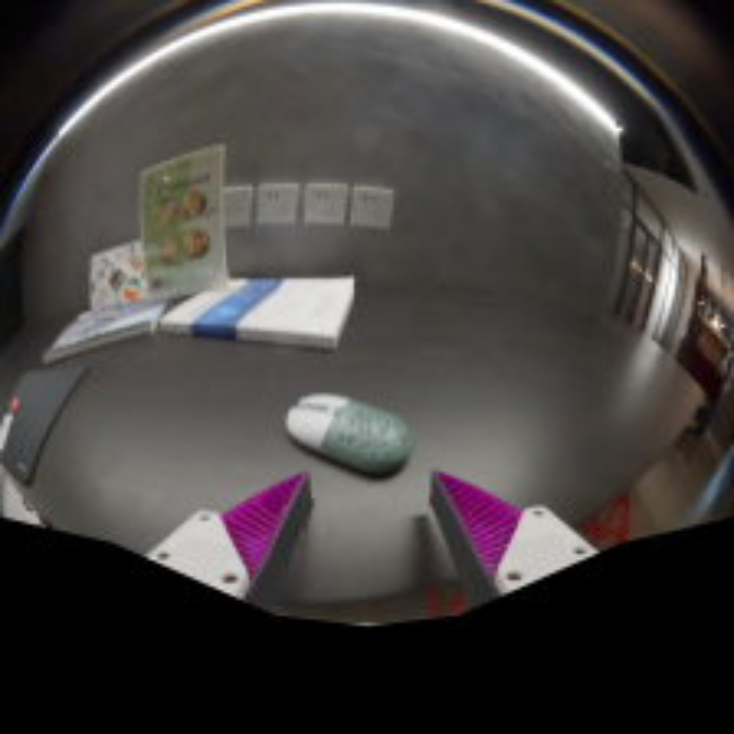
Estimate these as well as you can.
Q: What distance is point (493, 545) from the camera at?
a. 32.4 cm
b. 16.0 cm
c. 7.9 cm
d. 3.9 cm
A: c.
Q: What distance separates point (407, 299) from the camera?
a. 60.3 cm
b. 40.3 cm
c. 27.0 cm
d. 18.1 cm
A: a.
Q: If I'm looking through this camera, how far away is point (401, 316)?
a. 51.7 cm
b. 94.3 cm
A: a.
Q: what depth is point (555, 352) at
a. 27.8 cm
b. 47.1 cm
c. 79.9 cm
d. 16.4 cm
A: b.
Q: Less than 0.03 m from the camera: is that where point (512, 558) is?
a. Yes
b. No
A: b.
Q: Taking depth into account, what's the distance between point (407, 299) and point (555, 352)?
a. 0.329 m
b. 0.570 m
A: a.
